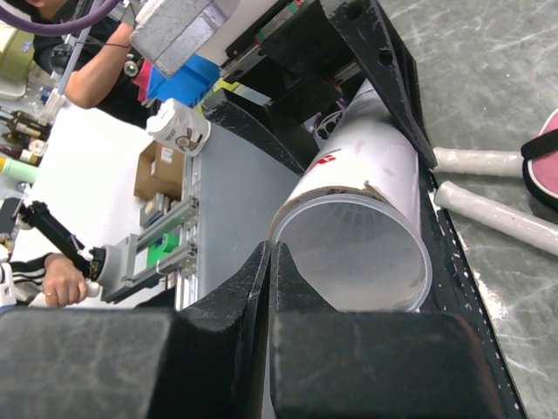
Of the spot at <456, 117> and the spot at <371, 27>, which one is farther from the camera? the spot at <456, 117>
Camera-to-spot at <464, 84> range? about 433 millimeters
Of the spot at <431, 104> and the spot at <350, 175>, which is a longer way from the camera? the spot at <431, 104>
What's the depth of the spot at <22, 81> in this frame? about 2279 millimeters
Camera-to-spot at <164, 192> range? about 2398 millimeters
